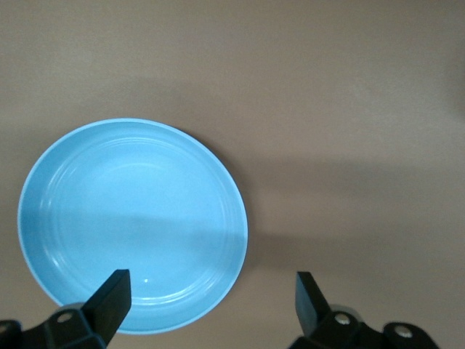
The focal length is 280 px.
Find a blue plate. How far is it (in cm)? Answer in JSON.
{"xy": [132, 222], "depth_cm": 26.2}
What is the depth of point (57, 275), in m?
0.261
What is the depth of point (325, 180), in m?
0.263
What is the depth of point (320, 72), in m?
0.246
